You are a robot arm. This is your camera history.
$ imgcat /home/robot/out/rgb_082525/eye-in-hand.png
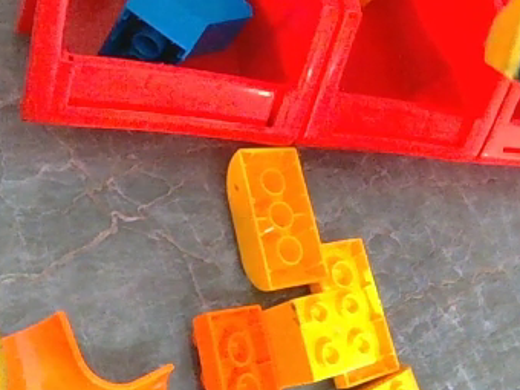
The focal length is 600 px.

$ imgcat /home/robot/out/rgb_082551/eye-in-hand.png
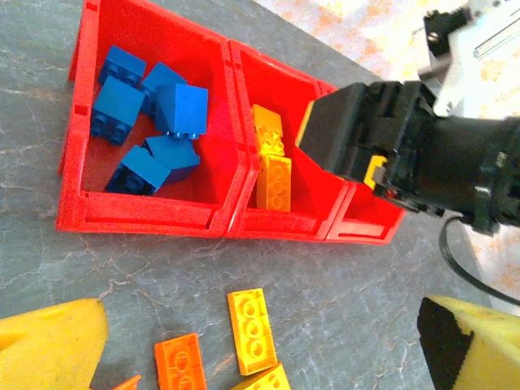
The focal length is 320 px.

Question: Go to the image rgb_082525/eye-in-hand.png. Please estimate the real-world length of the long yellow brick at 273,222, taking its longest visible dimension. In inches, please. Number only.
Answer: 2.5

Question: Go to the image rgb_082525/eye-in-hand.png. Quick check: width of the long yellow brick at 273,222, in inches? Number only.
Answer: 1.5

